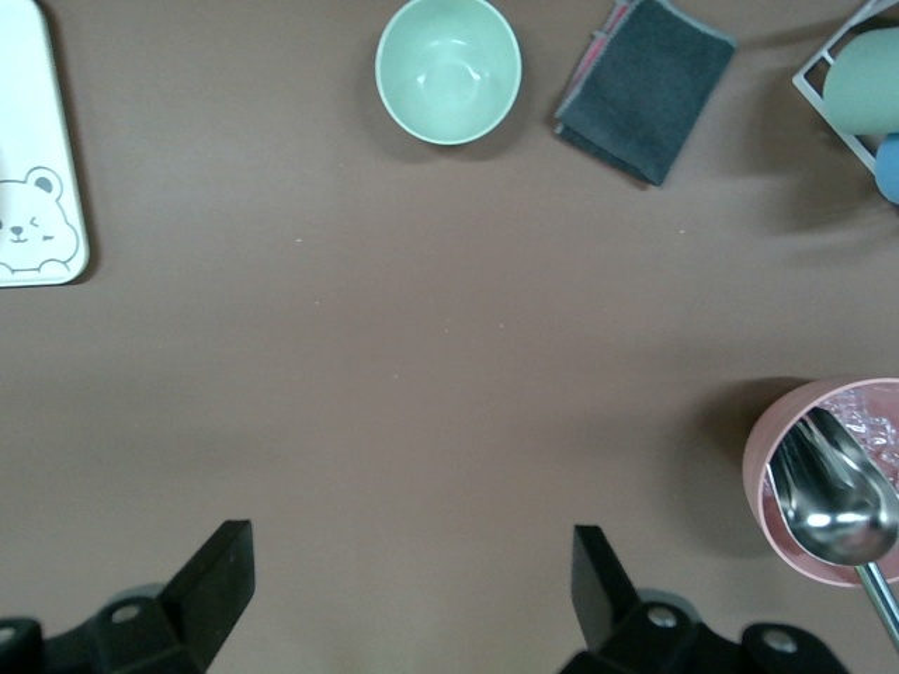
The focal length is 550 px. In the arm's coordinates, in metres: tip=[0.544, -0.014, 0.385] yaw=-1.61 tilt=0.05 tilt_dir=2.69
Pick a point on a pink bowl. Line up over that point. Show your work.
Pink bowl: pixel (760, 455)
Spot straight below the gripper: (446, 335)
Offset right in the picture ≈ 0.281 m
Offset up in the picture ≈ -0.099 m
Picture right, in the arm's axes = (cos(yaw), sin(yaw)) = (cos(-1.61), sin(-1.61)) = (-0.039, -0.999)
Picture up, in the arm's axes = (-sin(yaw), cos(yaw)) = (0.999, -0.039)
Move = offset right × picture right + offset up × picture up = 0.281 × (-0.039, -0.999) + (-0.099) × (0.999, -0.039) = (-0.110, -0.277) m
Target = tip + move = (0.544, -0.014) + (-0.110, -0.277) = (0.434, -0.291) m
Length of the move = √((-0.110)² + (-0.277)²) = 0.298 m
Lined up already (within 0.02 m)? 0.298 ≥ 0.02, so no
